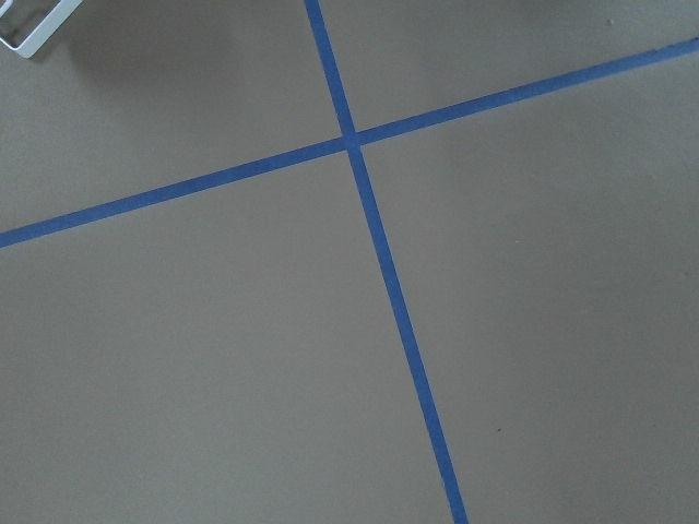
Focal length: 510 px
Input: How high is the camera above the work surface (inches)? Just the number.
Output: 14.9
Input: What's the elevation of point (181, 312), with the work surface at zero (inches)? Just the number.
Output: 0.0
